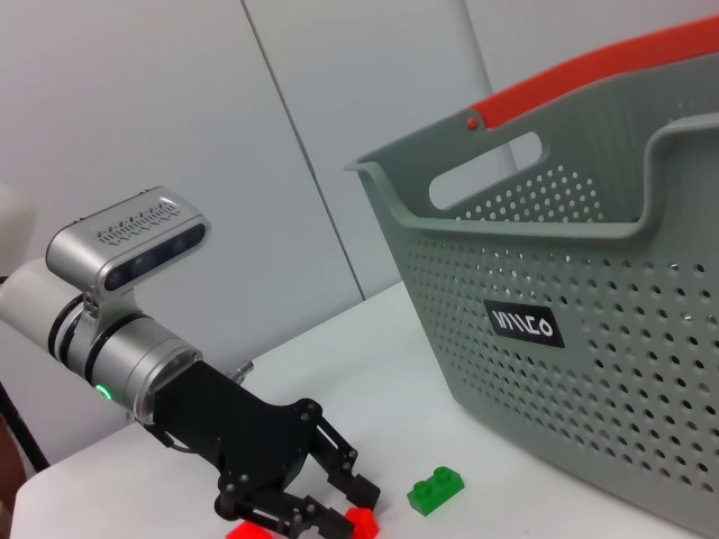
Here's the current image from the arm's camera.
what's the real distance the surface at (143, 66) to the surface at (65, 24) About 0.080 metres
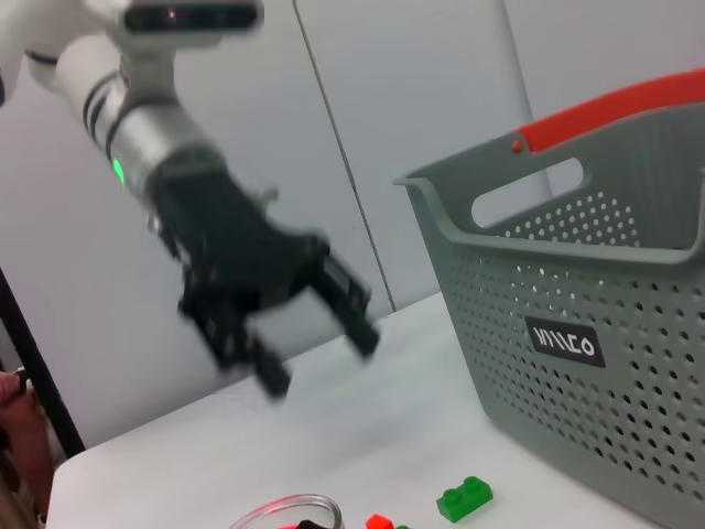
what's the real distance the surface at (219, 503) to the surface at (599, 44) About 0.568 metres
